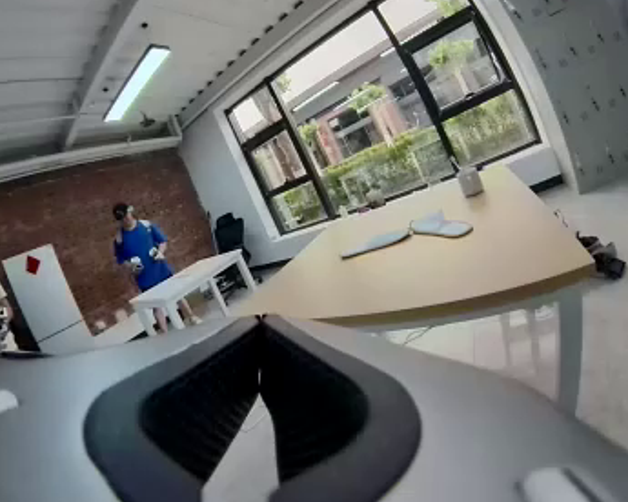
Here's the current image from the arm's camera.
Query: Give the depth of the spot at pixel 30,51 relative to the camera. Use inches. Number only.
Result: 39.3
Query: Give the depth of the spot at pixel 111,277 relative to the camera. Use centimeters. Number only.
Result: 295.2
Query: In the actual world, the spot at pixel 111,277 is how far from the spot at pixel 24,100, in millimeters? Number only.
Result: 2289
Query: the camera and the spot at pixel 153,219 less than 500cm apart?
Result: yep
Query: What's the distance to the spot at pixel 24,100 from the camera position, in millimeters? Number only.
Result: 1404
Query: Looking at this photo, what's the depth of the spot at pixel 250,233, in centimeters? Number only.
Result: 408.2
